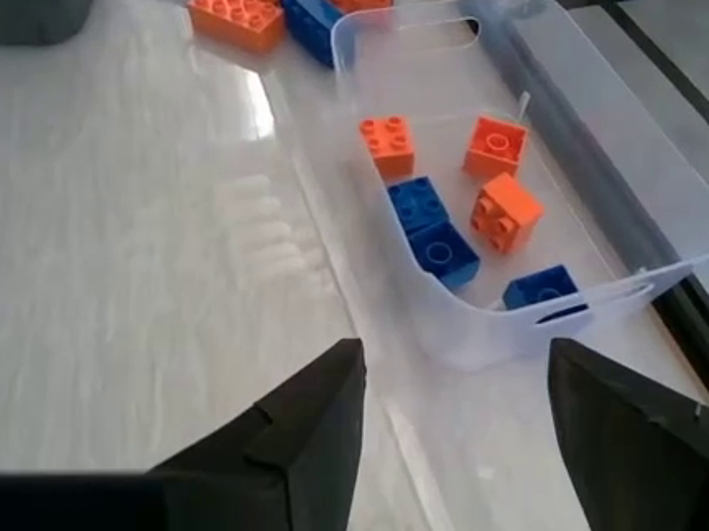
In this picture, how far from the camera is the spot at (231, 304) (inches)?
11.4 inches, roughly.
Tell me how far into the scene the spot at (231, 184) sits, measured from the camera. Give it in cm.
33.5 centimetres.
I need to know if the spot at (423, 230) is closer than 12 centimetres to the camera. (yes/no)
No.
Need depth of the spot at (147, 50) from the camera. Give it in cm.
Maybe 40.5 centimetres.
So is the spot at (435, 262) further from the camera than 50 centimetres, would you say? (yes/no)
No.
